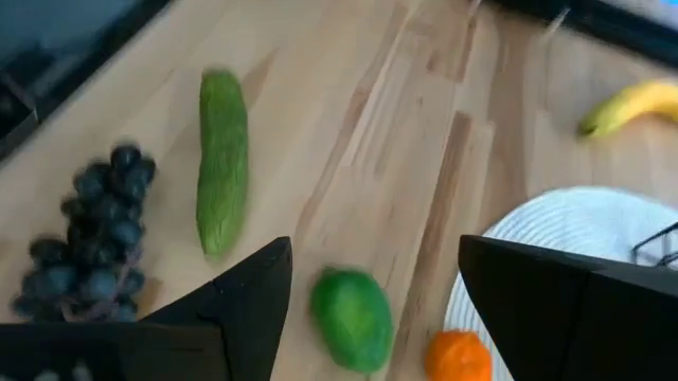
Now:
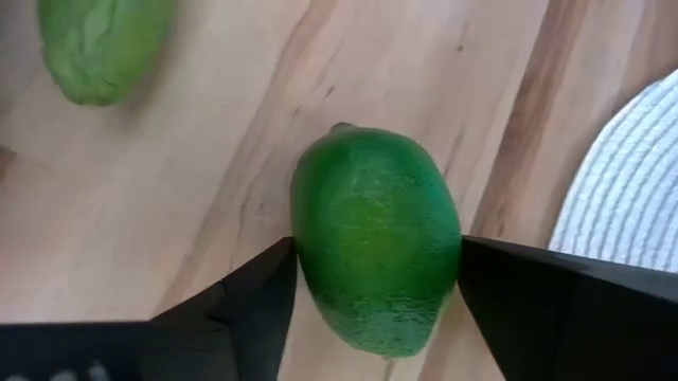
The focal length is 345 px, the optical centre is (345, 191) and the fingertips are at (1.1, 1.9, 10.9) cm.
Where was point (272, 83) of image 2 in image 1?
[295, 239]
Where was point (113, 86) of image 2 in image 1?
[224, 246]
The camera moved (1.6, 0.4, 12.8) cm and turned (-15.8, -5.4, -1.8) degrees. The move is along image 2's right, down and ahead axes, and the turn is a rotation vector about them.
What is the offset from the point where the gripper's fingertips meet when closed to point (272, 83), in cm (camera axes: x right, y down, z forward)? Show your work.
Match in image 1: (295, 239)
Lens distortion: small
Without the rotation = (295, 239) rotated by (15.8, 5.4, 1.8) degrees = (328, 142)
Shift in y = 142 - 83 = 59 px
Pixels from centre = 142 - 191 = -49 px
Depth = (focal length * move down - pixels from centre * move ahead) / shift = (345 * 0.4 - (-49) * 12.8) / 59 = (138 - (-627.2)) / 59 = 765.2 / 59 = 13.0 cm
Right of the camera = (x - centre x) * depth / focal length = (272 - 345) * 13.0 / 345 = -2.8 cm
Down from the camera = (y - centre y) * depth / focal length = (83 - 191) * 13.0 / 345 = -4.1 cm
From the fingertips = (right, down, depth) - fingertips = (-2.8, -4.1, 13.0) - (1.1, 1.9, 10.9) = (-3.9, -6.0, 2.1) cm
Would closing now pinch that exact spot? no
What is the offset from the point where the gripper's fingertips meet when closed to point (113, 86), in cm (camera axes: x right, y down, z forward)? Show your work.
Match in image 1: (224, 246)
Lens distortion: small
Without the rotation = (224, 246) rotated by (15.8, 5.4, 1.8) degrees = (260, 147)
Shift in x = 260 - 113 = 147 px
Pixels from centre = 260 - 345 = -85 px
Depth = (focal length * move right - pixels from centre * move ahead) / shift = (345 * 1.6 - (-85) * 12.8) / 147 = (552 - (-1088)) / 147 = 1640 / 147 = 11.2 cm
Right of the camera = (x - centre x) * depth / focal length = (113 - 345) * 11.2 / 345 = -7.5 cm
Down from the camera = (y - centre y) * depth / focal length = (86 - 191) * 11.2 / 345 = -3.4 cm
From the fingertips = (right, down, depth) - fingertips = (-7.5, -3.4, 11.2) - (1.1, 1.9, 10.9) = (-8.6, -5.3, 0.3) cm
Would closing now pinch that exact spot? no
